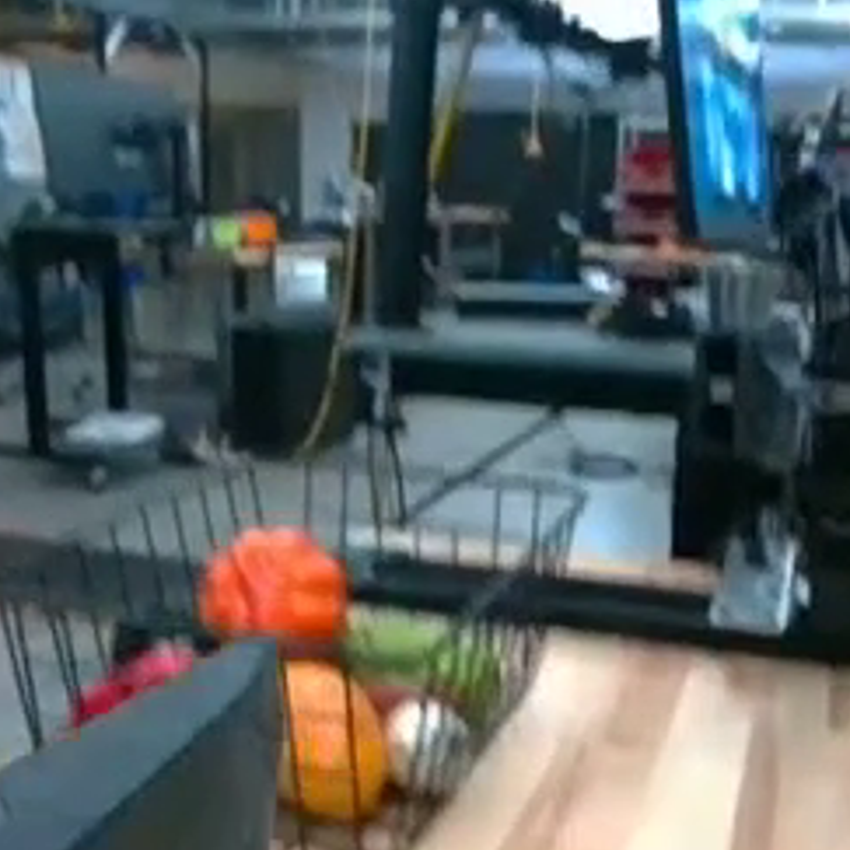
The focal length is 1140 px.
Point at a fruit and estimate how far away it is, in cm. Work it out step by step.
Pixel: (271, 585)
Endpoints: (201, 585), (344, 585)
Apparent span = 344 - 201 = 143 px
Real span ~ 8.2 cm
Distance from the camera = focal length * real span / apparent span = 1140 * 8.2 / 143 = 65.4 cm
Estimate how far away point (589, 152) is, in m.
4.721
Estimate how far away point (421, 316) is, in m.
1.278
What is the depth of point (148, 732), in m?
0.083
